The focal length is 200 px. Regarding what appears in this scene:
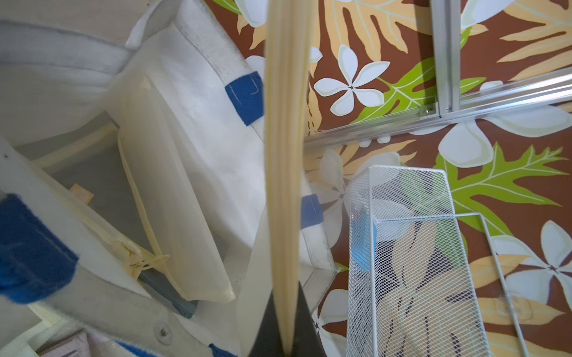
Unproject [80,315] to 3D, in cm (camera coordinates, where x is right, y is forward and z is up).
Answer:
(-8.7, 8.6, -5.5)

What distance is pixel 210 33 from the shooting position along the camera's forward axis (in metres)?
0.151

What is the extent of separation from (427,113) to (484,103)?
0.267 feet

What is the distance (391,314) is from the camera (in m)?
0.286

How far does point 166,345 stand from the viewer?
111 millimetres

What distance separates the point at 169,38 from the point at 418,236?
389 mm

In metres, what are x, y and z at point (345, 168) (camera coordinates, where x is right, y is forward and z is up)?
(0.145, 0.476, 0.020)

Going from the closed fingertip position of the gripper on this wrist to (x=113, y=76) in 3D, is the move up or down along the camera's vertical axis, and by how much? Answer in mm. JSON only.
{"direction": "up", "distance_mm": 108}

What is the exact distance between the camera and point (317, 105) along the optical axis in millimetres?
474

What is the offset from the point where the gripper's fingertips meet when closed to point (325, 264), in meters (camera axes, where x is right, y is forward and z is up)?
(0.052, 0.163, -0.054)

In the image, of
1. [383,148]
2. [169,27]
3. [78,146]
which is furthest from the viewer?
[383,148]

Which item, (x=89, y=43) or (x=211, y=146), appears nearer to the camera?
(x=89, y=43)

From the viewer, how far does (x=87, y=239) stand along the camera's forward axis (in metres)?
0.115

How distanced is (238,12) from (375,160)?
1.245 ft

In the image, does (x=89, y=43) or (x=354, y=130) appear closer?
(x=89, y=43)

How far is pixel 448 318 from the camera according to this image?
251 millimetres

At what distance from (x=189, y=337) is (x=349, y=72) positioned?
0.430m

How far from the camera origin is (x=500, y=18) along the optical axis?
0.272 m

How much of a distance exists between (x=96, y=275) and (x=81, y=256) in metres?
0.012

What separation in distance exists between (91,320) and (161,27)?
0.530 feet

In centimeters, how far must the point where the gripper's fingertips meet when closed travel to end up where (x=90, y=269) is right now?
10.2

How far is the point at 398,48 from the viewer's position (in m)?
0.334

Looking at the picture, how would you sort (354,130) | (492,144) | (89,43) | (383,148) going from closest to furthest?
(89,43) → (492,144) → (383,148) → (354,130)

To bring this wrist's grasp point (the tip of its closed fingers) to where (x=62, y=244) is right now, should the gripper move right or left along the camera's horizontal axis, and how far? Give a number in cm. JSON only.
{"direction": "left", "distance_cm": 11.1}

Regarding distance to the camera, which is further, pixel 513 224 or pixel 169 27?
pixel 513 224

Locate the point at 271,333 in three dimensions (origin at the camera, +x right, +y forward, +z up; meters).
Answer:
(-0.004, 0.064, -0.046)

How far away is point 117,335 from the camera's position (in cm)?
9.4
